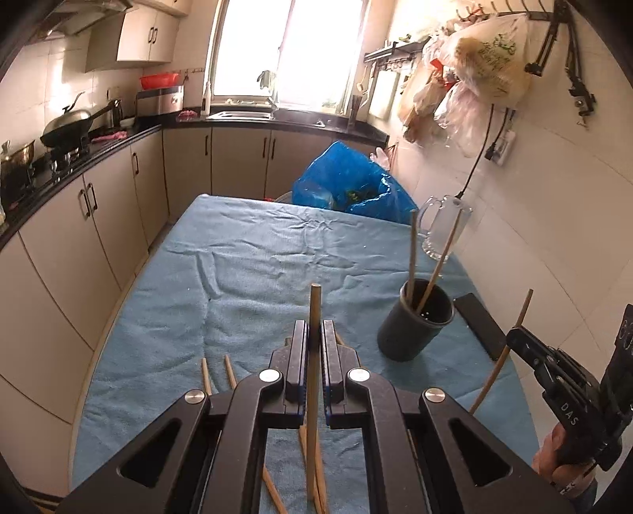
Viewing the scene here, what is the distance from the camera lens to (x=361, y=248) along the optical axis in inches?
20.79

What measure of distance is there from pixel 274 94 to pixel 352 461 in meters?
1.944

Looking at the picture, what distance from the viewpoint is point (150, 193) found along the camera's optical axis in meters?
1.234

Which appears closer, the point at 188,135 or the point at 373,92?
the point at 188,135

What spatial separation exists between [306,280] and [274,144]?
1.202m

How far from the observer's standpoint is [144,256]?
50.11 inches

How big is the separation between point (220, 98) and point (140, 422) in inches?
85.79

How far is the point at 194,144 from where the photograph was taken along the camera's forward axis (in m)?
1.261

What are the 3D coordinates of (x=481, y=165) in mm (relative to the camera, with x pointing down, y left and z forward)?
(-317, -537, 596)

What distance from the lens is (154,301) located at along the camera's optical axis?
31.3 cm

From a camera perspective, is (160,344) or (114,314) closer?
(160,344)

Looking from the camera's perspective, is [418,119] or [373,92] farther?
[373,92]

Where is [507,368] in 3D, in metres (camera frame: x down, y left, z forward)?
(0.201, -0.375, 0.328)

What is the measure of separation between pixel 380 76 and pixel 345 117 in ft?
1.543

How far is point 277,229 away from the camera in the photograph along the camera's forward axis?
520mm

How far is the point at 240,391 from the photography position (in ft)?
0.223

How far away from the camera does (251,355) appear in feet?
0.963
